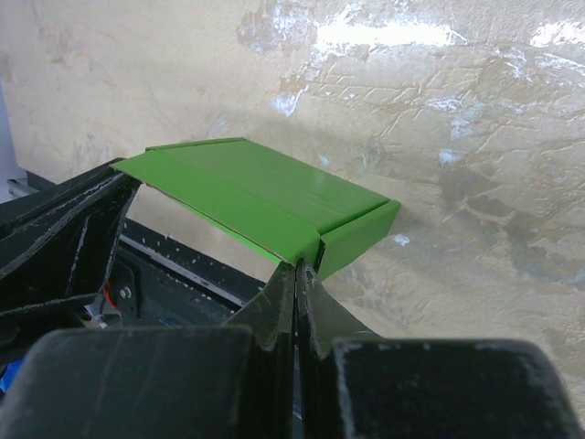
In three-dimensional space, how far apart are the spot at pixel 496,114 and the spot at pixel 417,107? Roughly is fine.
Estimated: 39 mm.
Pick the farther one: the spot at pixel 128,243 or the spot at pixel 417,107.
The farther one is the spot at pixel 128,243.
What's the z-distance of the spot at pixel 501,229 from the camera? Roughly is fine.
Maybe 181 mm.
